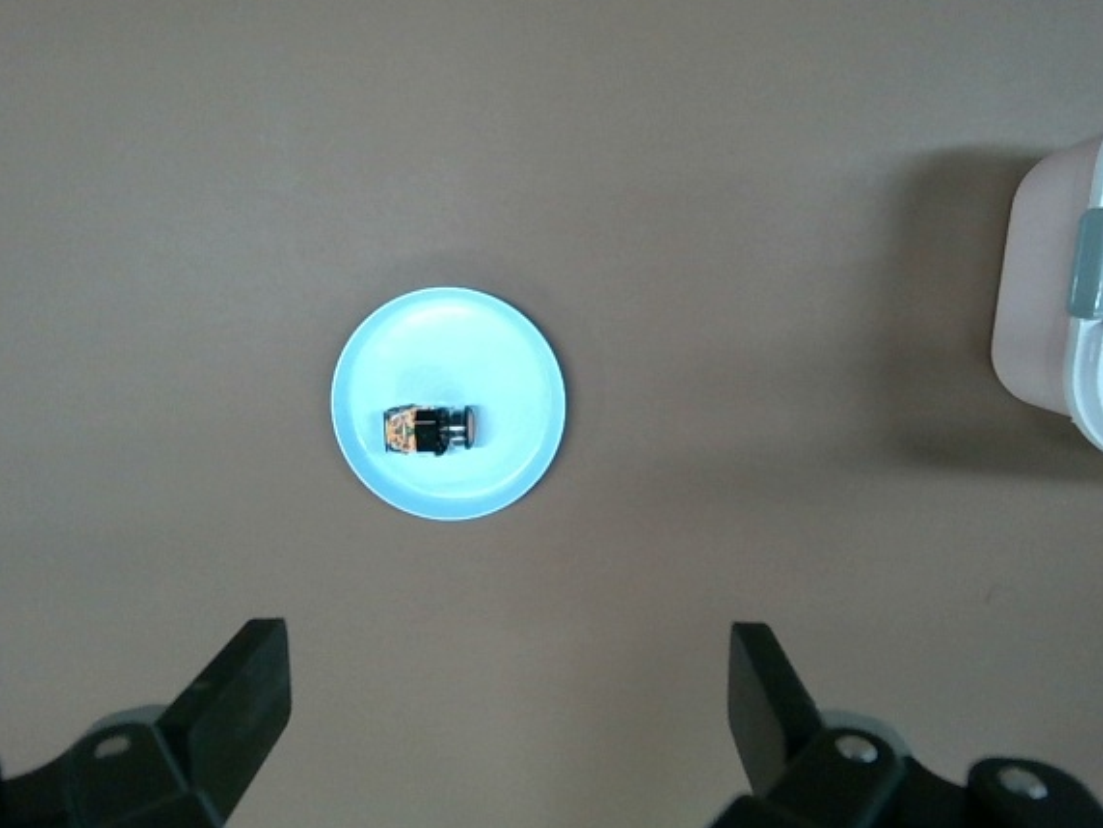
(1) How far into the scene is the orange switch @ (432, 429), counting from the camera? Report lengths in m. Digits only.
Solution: 0.573
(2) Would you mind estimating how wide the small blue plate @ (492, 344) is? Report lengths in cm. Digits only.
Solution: 18.9
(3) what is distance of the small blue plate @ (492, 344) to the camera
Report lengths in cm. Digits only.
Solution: 59.7
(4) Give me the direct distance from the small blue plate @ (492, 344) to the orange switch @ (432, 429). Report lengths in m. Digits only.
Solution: 0.083
